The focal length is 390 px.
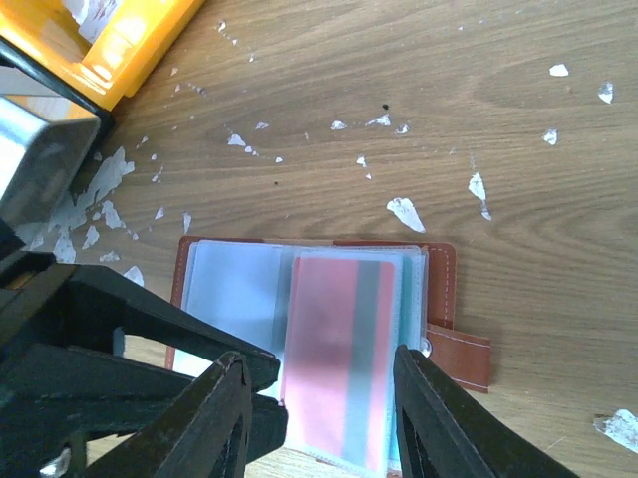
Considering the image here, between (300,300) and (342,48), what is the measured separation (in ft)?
0.468

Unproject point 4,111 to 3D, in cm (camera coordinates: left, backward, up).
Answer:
(6.5, -7.9, 2.6)

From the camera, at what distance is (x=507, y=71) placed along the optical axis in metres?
0.180

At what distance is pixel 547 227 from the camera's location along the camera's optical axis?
0.163 metres

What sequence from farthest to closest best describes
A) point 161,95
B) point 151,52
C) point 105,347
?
point 161,95 > point 151,52 > point 105,347

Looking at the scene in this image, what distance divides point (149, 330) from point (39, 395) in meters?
0.053

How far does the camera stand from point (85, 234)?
28.1cm

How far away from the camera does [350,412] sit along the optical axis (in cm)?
16.6

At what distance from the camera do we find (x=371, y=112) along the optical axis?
0.205 meters

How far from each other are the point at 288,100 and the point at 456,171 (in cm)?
10.7

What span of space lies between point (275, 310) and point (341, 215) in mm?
59

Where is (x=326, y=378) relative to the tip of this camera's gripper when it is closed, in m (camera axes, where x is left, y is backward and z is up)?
(-0.002, -0.078, -0.029)

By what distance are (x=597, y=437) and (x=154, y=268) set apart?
0.241 meters

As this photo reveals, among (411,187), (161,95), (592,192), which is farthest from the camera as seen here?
(161,95)

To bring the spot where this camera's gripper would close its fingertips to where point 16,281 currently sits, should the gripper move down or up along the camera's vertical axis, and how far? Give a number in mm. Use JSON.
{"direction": "up", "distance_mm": 19}

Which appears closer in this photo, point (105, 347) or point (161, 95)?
point (105, 347)

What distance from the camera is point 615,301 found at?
0.490 feet

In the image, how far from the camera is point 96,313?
134mm

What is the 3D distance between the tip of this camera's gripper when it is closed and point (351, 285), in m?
0.080

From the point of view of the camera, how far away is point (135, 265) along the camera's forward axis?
255mm

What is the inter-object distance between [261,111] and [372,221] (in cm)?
10.0

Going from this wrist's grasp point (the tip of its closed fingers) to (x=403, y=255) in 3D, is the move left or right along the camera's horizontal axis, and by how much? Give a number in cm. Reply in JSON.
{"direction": "right", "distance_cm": 3.5}

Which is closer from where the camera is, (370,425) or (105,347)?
(105,347)

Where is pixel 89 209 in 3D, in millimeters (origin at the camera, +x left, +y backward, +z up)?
(170, -284, 23)

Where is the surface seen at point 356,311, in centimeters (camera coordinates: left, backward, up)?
(-1.6, -17.1, -3.1)

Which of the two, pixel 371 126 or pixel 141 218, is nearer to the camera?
pixel 371 126

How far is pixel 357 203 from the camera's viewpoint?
200 millimetres
